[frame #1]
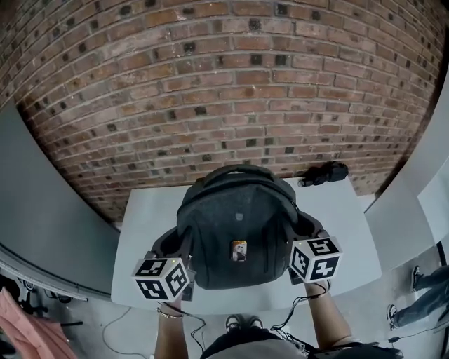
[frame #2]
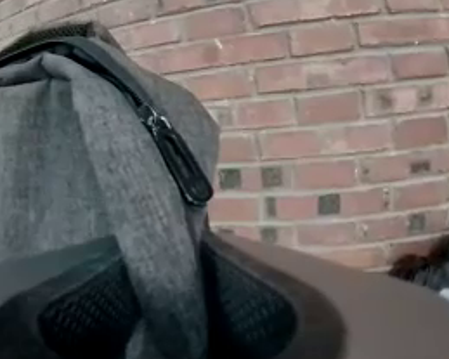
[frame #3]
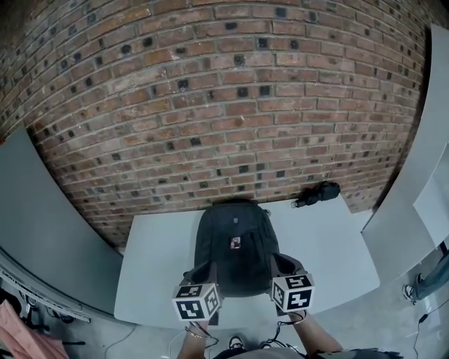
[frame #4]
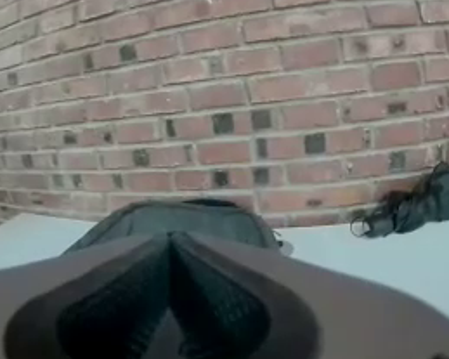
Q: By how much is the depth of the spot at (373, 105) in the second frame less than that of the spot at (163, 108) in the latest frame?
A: 0.090 m
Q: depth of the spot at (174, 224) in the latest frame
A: About 0.467 m
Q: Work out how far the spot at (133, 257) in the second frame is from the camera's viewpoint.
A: About 0.091 m
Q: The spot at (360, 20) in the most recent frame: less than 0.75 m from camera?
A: Yes
